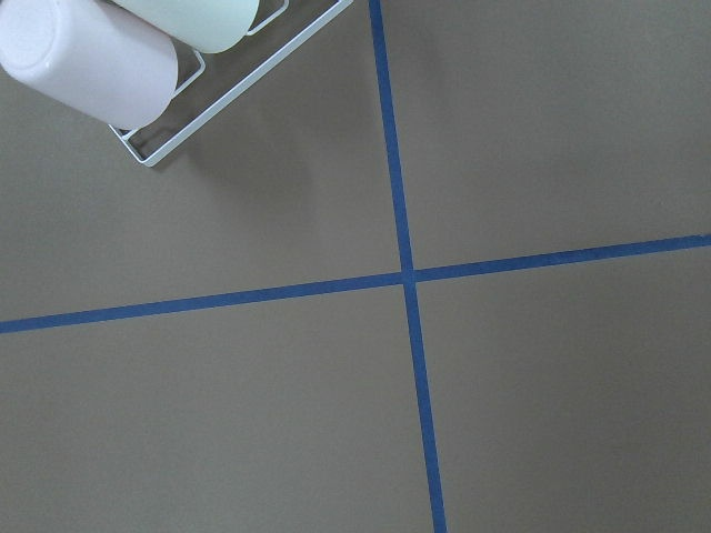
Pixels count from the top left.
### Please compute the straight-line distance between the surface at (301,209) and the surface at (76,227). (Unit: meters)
0.194 meters

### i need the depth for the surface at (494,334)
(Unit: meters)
0.413 meters

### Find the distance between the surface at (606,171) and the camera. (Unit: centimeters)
41.4 centimeters

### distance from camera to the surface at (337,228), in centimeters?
42.5 centimeters

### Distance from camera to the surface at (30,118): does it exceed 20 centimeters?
yes

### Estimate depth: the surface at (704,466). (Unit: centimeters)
39.9 centimeters

